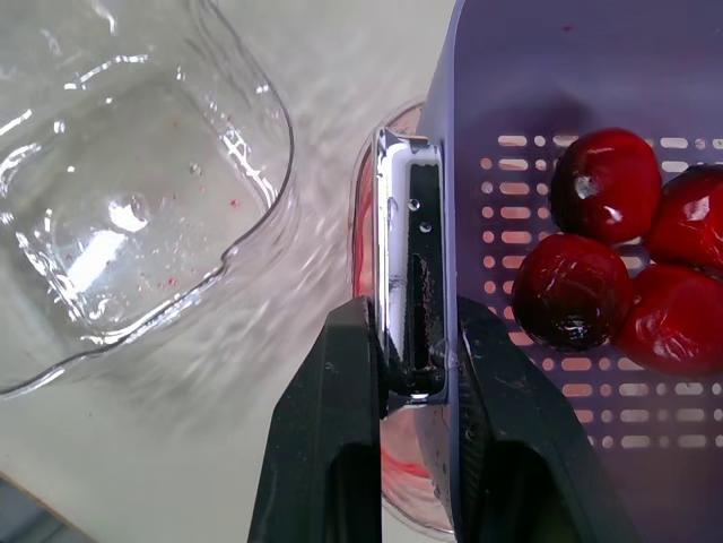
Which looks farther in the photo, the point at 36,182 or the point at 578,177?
the point at 36,182

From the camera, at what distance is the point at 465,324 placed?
7.8cm

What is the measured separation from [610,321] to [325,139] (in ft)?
0.53

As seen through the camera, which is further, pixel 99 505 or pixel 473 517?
pixel 99 505

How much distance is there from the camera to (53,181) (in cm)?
22.2

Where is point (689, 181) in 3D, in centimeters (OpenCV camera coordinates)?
(9.6, -2.7, 12.9)

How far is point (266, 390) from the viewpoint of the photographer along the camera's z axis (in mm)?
211

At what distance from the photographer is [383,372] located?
7.3cm

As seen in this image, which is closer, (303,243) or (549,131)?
(549,131)

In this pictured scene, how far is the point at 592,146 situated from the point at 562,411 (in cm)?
9.4

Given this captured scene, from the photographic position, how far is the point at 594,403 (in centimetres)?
13.8

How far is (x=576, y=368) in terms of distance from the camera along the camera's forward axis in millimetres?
137

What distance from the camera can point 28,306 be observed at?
8.36 inches

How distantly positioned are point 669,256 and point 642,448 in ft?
0.20

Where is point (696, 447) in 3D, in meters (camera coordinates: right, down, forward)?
(0.105, 0.055, 0.137)

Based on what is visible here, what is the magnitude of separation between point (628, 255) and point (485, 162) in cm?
5.4

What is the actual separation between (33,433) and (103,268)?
8.2 cm

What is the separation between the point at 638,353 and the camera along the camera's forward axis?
127 millimetres

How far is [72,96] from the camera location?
0.23 meters

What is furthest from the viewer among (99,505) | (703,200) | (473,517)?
(99,505)

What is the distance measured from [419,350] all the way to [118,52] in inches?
9.72

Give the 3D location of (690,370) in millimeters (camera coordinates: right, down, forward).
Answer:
(92, 28, 123)

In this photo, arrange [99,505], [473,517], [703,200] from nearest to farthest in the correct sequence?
1. [473,517]
2. [703,200]
3. [99,505]
